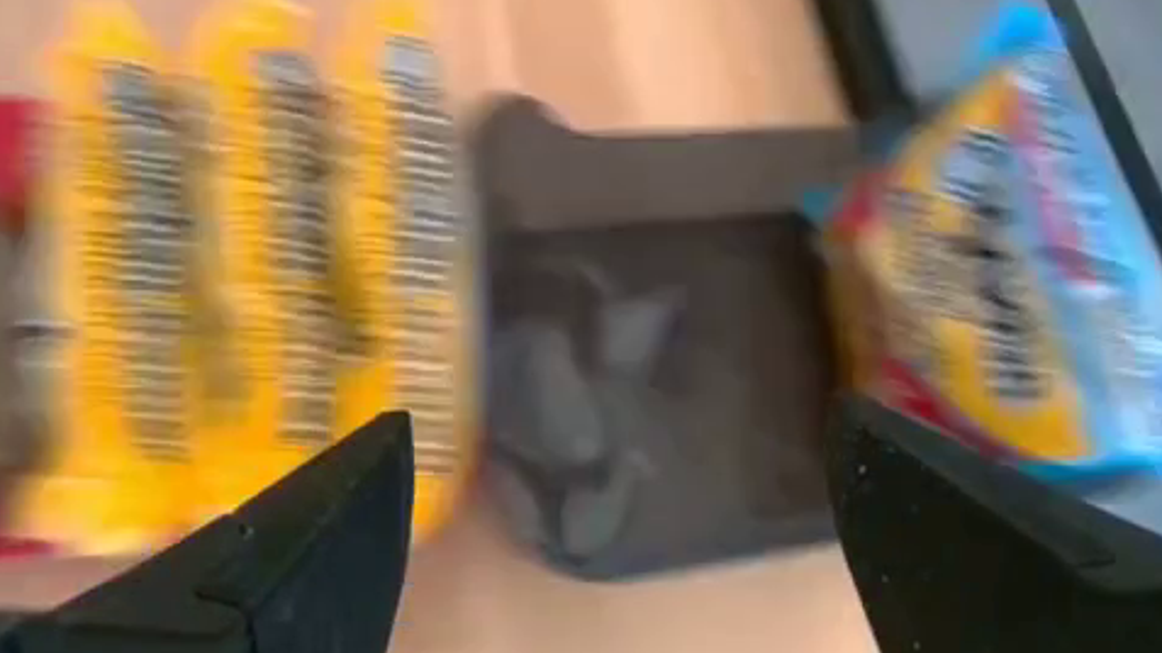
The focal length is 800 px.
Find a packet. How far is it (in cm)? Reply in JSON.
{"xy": [1009, 317], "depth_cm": 22.2}
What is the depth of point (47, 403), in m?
0.159
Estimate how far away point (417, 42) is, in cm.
18.9
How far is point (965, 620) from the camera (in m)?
0.076
